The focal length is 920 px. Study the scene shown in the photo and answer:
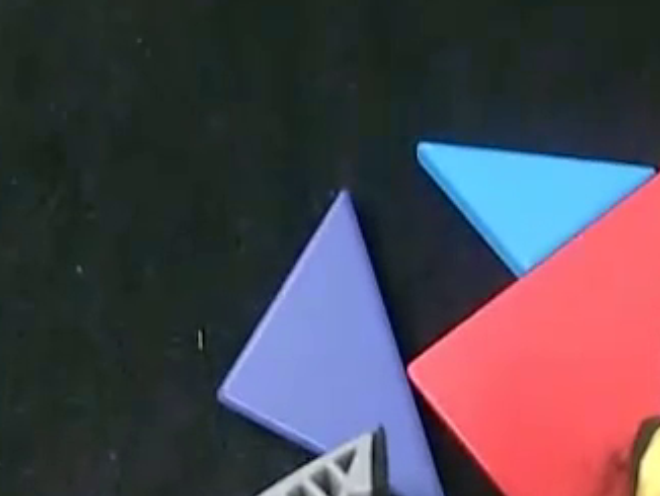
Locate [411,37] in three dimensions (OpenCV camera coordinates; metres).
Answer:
(0.018, -0.045, 0.200)

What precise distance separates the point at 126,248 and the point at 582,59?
0.10 metres

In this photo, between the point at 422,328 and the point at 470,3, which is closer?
the point at 422,328

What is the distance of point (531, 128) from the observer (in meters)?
0.19

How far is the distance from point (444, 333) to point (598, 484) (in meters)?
0.04

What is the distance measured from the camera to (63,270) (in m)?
0.19

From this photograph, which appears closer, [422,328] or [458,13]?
[422,328]

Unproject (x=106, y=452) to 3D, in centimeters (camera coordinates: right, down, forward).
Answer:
(-4.2, 3.9, 17.7)

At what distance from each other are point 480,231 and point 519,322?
23 mm

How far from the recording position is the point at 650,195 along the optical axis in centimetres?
17.6

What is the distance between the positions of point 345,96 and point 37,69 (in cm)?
6.5

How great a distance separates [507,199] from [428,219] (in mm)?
17

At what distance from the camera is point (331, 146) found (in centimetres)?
19.3

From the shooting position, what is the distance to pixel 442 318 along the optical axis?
0.18m

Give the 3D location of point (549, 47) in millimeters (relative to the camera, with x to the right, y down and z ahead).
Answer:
(47, -43, 196)

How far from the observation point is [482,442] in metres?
0.16

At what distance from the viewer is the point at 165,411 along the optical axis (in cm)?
17.9

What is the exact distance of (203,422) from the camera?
0.18 meters

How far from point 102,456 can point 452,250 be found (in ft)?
0.26

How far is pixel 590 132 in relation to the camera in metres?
0.19
